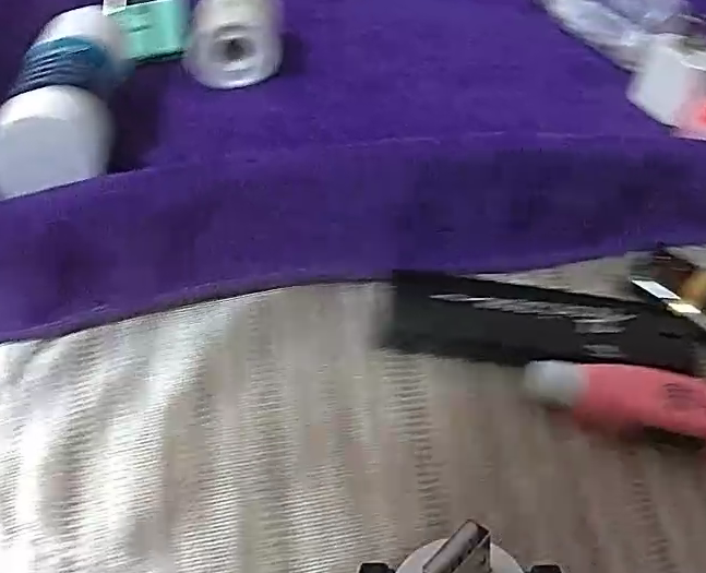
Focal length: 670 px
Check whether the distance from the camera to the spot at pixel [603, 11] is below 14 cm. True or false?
False
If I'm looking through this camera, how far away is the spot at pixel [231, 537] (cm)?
Around 12.7 cm.
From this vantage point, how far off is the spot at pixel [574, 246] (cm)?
I'd say 17.8 cm.
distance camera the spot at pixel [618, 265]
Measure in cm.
It's about 18.3 cm away.
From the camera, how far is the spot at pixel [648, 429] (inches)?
Approximately 5.4 in.
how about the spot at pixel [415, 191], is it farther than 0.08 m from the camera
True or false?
True
